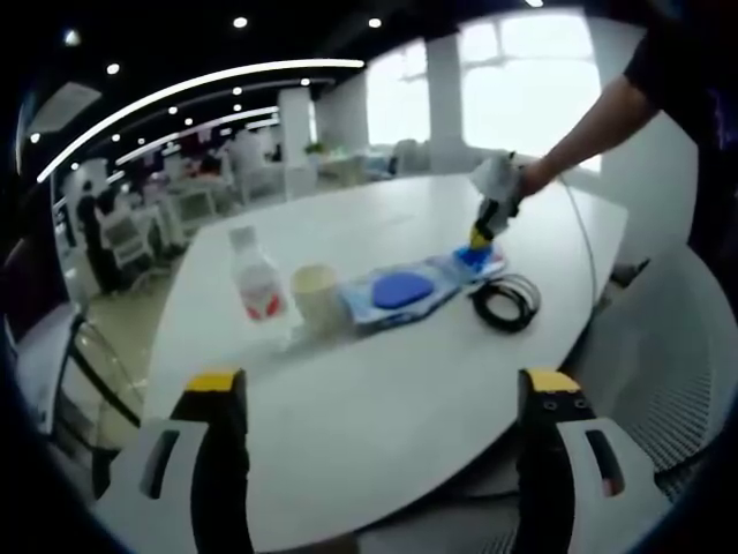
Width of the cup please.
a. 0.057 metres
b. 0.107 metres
a
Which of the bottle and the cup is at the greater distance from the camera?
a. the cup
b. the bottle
a
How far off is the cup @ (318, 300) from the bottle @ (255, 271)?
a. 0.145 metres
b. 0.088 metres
b
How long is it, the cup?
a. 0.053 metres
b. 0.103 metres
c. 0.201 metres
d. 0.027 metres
b
